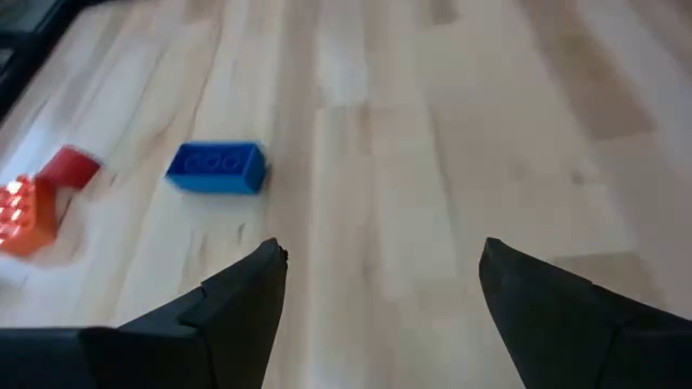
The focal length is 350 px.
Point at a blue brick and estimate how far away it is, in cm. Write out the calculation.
Pixel: (214, 166)
Opposite edges: (170, 166), (265, 169)
Size in the image = √((265 − 170)² + (169 − 166)²) = 95 px
Actual size ≈ 6.8 cm
Depth = focal length × actual size / size in the image = 350 × 6.8 / 95 = 25.1 cm
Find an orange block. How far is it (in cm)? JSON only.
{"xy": [27, 195], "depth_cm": 27.3}
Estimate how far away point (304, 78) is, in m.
0.312
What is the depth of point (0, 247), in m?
0.253
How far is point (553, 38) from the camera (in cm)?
27.6
